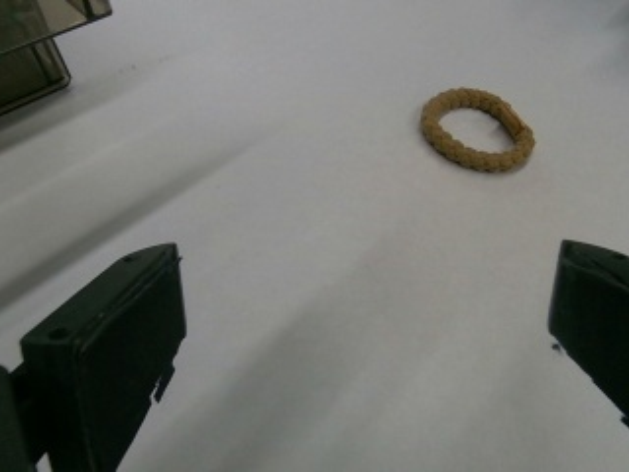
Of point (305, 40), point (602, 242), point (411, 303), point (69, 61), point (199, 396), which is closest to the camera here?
point (199, 396)

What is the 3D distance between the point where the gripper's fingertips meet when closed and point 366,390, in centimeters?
5.2

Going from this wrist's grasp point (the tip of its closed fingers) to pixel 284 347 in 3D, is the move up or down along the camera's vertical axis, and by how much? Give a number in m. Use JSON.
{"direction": "down", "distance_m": 0.031}

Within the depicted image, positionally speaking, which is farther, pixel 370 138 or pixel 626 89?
pixel 626 89

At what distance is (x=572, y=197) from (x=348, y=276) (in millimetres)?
118

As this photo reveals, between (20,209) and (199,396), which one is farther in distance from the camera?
(20,209)

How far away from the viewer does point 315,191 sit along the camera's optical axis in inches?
7.31

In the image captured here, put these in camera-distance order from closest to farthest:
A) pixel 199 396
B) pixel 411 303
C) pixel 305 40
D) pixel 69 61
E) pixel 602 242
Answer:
pixel 199 396
pixel 411 303
pixel 602 242
pixel 69 61
pixel 305 40

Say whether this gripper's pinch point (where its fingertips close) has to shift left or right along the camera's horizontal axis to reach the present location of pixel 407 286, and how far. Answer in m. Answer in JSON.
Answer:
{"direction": "right", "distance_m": 0.024}

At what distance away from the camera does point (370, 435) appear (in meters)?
0.13

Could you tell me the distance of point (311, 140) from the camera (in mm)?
202

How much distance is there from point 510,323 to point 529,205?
6.2 cm

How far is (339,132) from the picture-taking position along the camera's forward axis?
0.21 metres

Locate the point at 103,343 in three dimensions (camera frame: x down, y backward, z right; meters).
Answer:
(0.016, -0.064, -0.032)

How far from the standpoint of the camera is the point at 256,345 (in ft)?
0.48

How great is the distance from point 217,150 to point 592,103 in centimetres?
21.1

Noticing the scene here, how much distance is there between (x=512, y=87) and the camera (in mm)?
240

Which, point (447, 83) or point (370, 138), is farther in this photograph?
point (447, 83)

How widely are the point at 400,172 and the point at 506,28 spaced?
157 millimetres

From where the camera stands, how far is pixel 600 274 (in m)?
0.08

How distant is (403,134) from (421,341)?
0.347 ft

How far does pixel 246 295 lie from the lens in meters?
0.16

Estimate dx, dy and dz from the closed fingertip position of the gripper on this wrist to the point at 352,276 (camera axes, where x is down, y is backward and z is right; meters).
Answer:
(0.008, -0.051, 0.003)

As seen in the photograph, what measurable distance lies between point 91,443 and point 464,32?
0.953ft

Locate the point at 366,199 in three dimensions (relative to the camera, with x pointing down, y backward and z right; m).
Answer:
(-0.016, -0.186, 0.023)

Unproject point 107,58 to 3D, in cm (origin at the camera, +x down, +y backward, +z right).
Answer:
(-9.3, -22.3, -10.8)

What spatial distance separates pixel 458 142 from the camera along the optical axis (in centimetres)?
19.7
